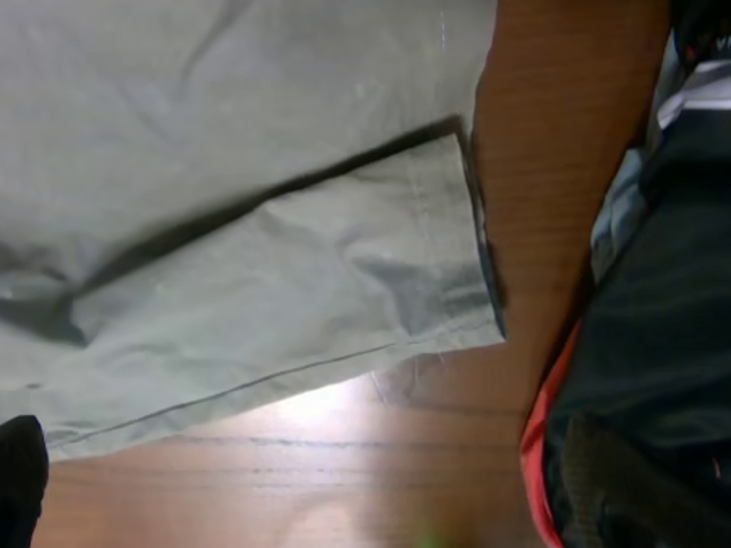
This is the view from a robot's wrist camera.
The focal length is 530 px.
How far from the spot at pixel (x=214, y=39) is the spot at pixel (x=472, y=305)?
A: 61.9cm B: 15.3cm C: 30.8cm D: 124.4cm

B

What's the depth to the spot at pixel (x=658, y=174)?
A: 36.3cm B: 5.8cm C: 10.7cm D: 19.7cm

D

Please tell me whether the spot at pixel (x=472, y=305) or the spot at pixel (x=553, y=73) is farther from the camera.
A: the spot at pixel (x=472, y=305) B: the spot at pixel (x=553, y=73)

A

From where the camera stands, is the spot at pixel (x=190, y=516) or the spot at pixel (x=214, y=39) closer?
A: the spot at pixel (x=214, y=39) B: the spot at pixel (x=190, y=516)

A

